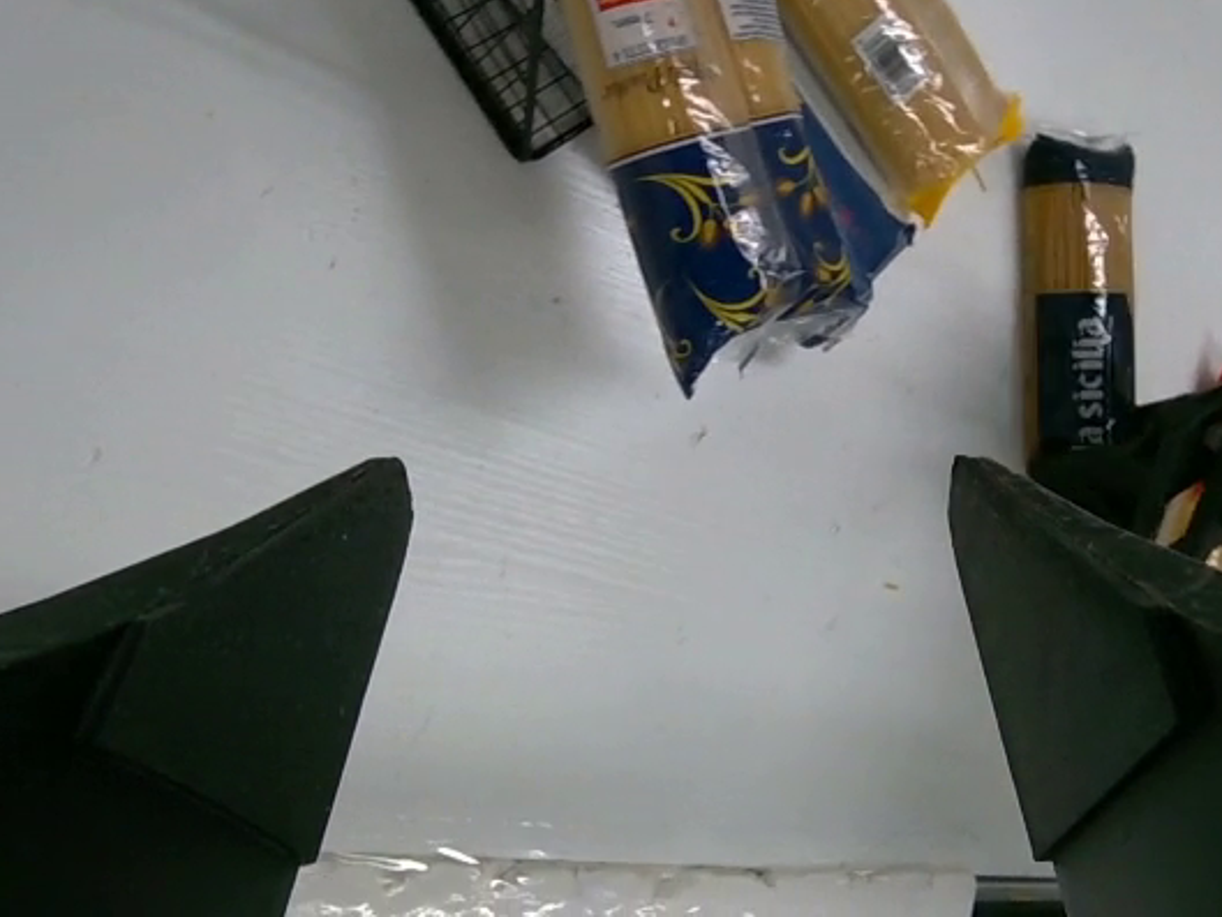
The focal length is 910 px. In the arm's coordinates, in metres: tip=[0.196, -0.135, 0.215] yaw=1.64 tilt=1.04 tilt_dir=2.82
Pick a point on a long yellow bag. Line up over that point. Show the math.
Long yellow bag: at (876, 28)
Spot straight below the gripper: (378, 438)
Gap right in the image ≈ 0.208 m
Gap up in the image ≈ 0.181 m
Image right, in the arm's axes = (cos(yaw), sin(yaw)) = (cos(1.64), sin(1.64)) = (-0.069, 0.998)
Image up, in the arm's axes = (-sin(yaw), cos(yaw)) = (-0.998, -0.069)
Move = gap right × image right + gap up × image up = 0.208 × (-0.069, 0.998) + 0.181 × (-0.998, -0.069) = (-0.195, 0.195) m
Target = tip + move = (0.196, -0.135) + (-0.195, 0.195) = (0.001, 0.060) m
Length of the move = √((-0.195)² + 0.195²) = 0.276 m
Already lined up (within 0.02 m)? 0.276 ≥ 0.02, so no
